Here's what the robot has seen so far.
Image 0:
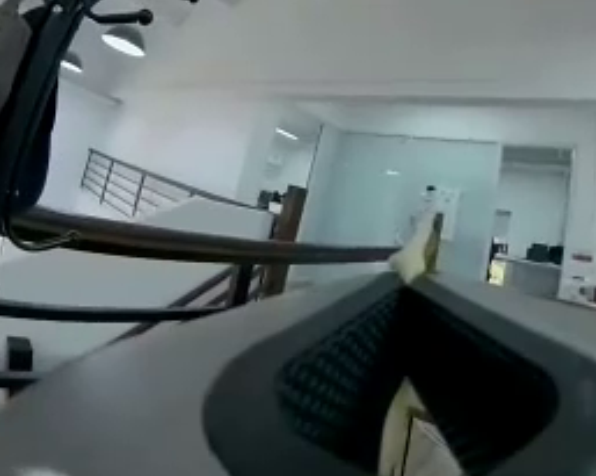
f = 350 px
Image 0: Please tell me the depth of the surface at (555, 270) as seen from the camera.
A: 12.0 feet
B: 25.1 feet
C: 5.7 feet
A
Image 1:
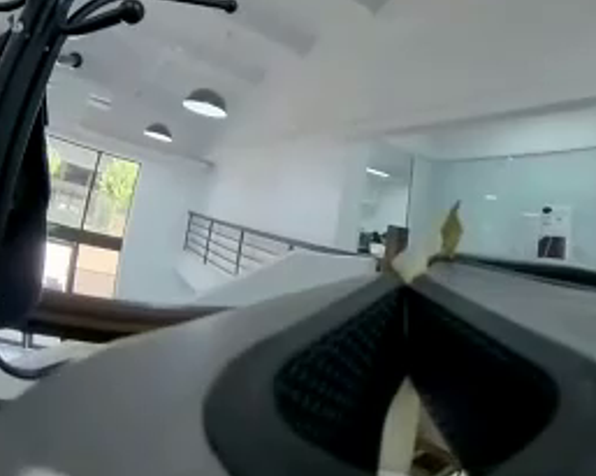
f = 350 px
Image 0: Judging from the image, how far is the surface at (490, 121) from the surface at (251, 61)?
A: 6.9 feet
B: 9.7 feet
B
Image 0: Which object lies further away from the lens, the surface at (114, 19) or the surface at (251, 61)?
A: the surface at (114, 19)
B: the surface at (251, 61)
B
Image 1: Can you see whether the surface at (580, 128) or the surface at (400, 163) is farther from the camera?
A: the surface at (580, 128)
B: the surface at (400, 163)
B
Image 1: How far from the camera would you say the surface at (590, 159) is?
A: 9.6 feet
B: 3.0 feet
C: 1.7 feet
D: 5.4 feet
A
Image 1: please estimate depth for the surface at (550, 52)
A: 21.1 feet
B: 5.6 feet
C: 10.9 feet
B
